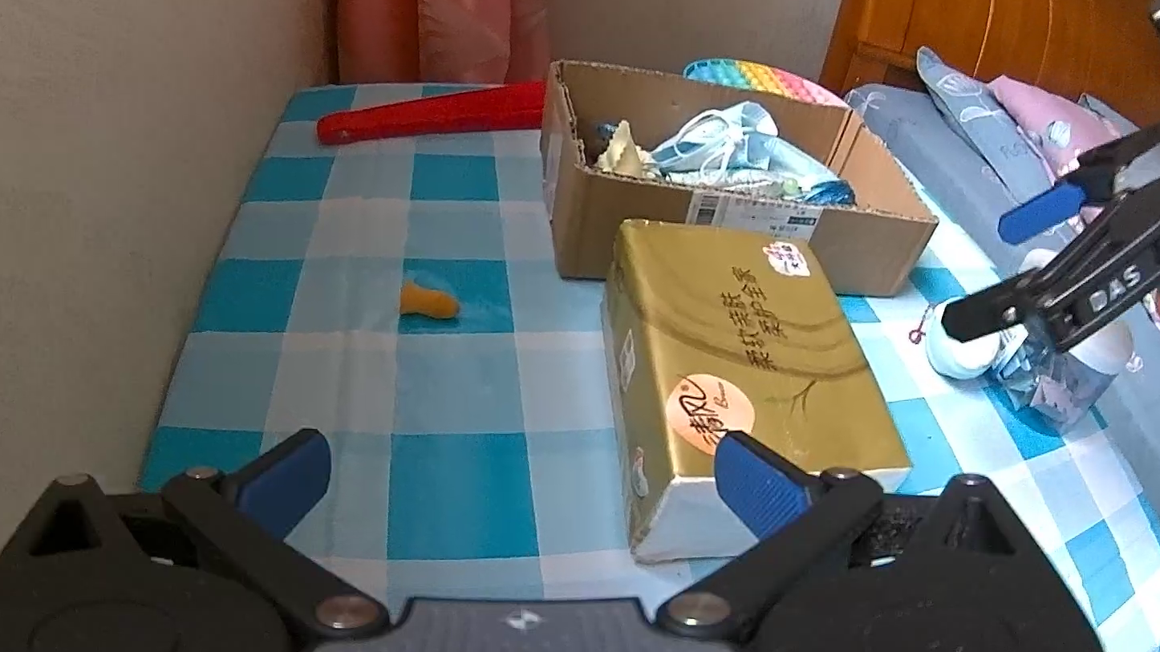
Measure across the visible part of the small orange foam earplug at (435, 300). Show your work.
Real size ≈ 2.8 cm
Endpoints: (401, 296), (458, 304)
Apparent size = √((458 − 401)² + (304 − 296)²) = 58 px
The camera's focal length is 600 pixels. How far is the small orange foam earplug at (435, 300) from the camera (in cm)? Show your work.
Depth = focal length × real size ÷ apparent size = 600 × 2.8 ÷ 58 = 29.0 cm
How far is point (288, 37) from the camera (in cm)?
42.9
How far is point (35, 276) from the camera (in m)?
0.141
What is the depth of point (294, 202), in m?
0.346
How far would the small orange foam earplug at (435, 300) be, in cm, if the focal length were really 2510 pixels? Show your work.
Depth = focal length × real size ÷ apparent size = 2510 × 2.8 ÷ 58 = 121.2 cm
